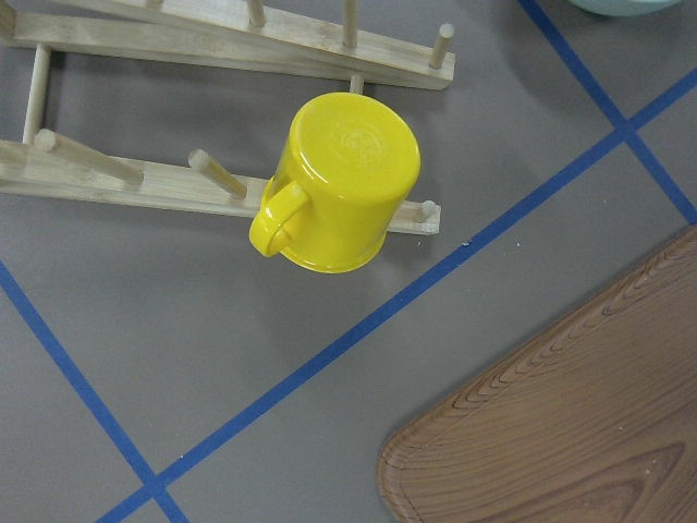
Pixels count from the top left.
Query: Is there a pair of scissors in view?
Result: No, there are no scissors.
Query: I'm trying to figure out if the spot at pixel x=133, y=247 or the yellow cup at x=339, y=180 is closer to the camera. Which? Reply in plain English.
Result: Looks like the yellow cup at x=339, y=180.
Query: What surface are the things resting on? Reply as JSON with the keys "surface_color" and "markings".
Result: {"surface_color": "grey", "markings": "crossing blue tape lines"}
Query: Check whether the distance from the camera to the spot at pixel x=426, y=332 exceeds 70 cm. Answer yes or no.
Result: no
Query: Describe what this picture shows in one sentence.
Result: A yellow mug hangs upside down on a wooden peg rack, with a brown wood-grain tray and part of a pale bluish-green dish nearby on a grey surface marked with blue lines.
